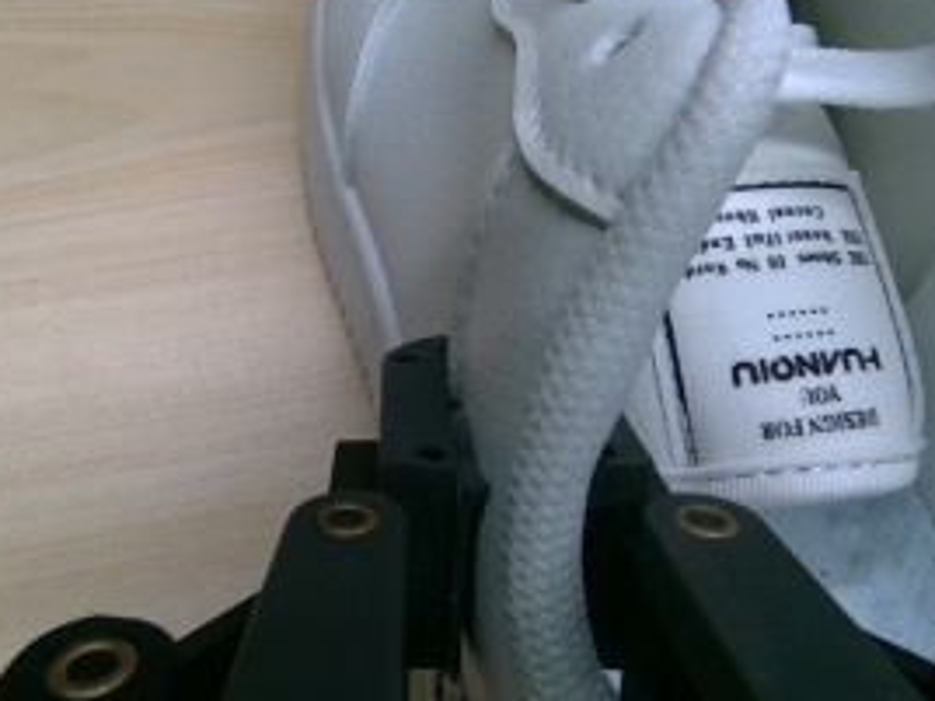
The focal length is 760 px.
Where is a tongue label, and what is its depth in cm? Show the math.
Position in the image: (786, 371)
Edge pixels: (768, 183), (797, 499)
Size in pixels = √((797 - 768)² + (499 - 183)²) = 317 px
Real size ≈ 4.9 cm
Distance from the camera = focal length × real size / size in pixels = 760 × 4.9 / 317 = 11.7 cm
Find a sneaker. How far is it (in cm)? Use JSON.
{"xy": [591, 190], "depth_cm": 8.0}
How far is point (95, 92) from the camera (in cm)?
18.2
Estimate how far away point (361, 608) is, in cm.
6.1
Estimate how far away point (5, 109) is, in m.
0.18
